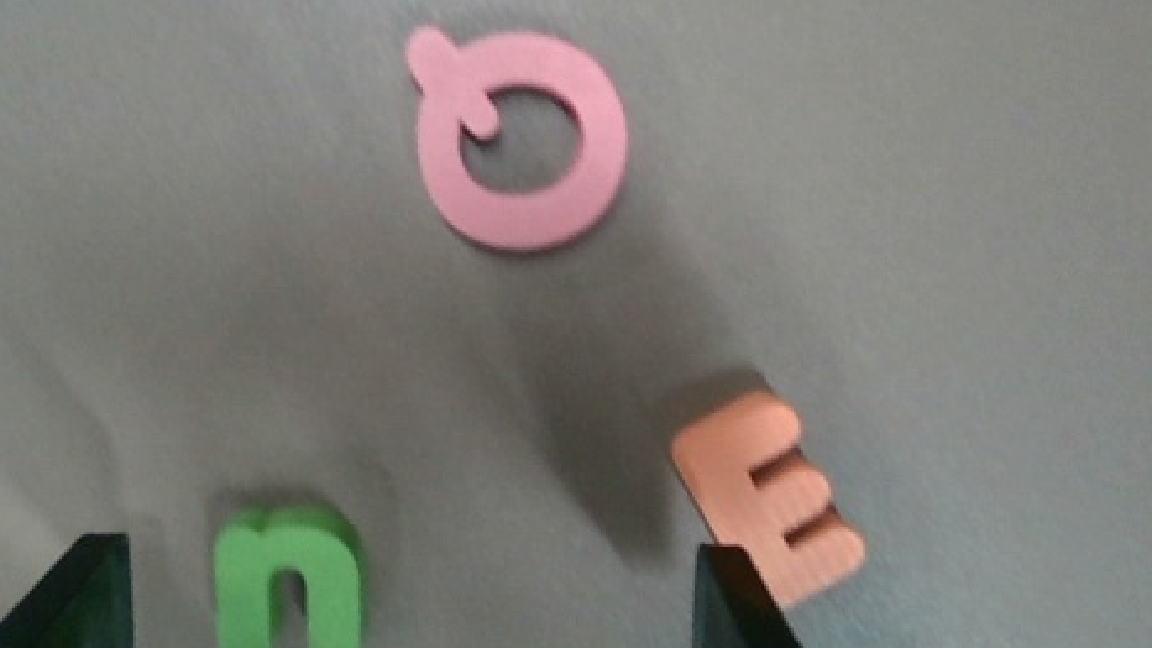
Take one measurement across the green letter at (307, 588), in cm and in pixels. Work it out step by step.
Physical span: about 2.3 cm
Opposite edges: (216, 588), (362, 588)
Span in pixels = 362 - 216 = 146 px
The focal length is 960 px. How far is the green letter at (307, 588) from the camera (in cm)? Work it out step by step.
Distance = focal length * physical span / span in pixels = 960 * 2.3 / 146 = 15.1 cm
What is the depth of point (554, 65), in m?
0.14
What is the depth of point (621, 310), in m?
0.16
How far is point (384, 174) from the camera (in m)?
0.15
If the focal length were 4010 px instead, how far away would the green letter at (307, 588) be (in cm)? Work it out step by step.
Distance = focal length * physical span / span in pixels = 4010 * 2.3 / 146 = 63.2 cm
